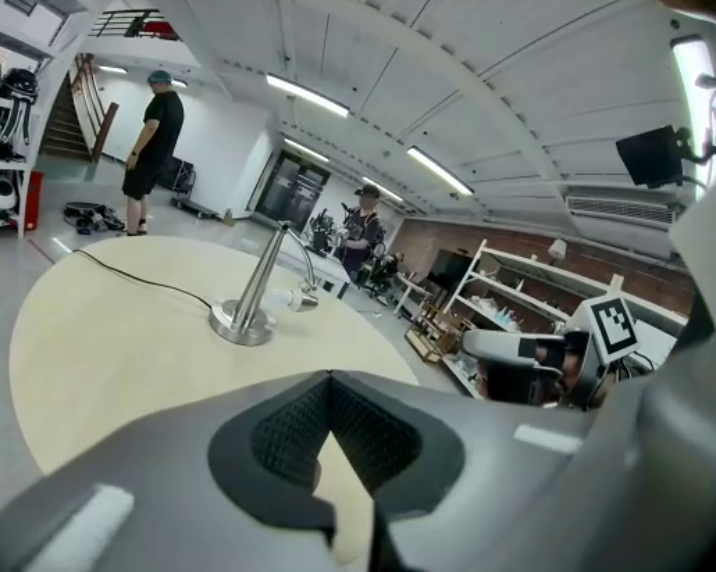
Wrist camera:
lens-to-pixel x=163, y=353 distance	0.25 m
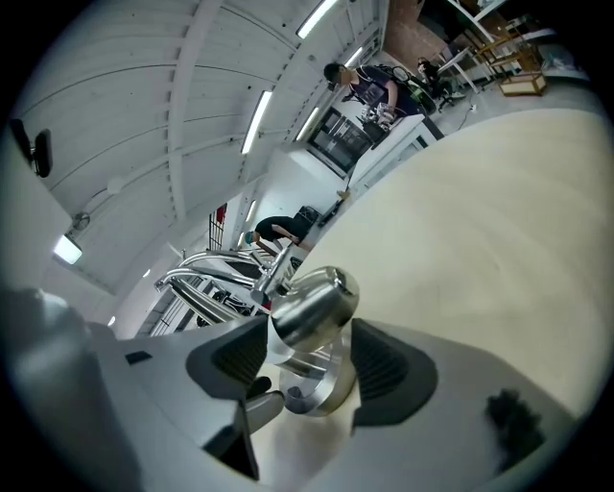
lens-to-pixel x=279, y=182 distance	4.82 m
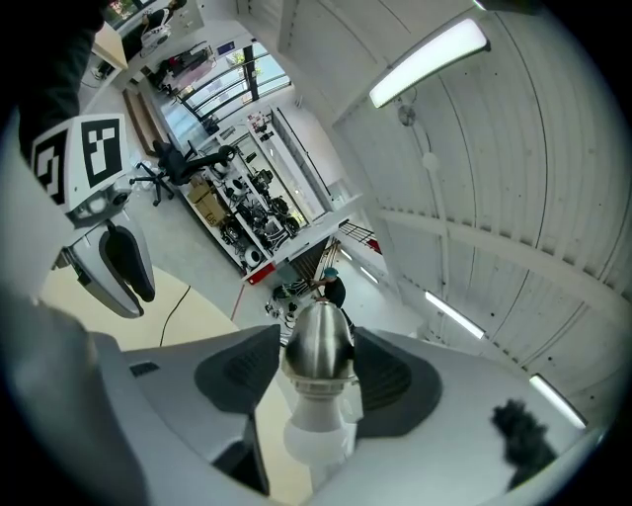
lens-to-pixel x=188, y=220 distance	1.65 m
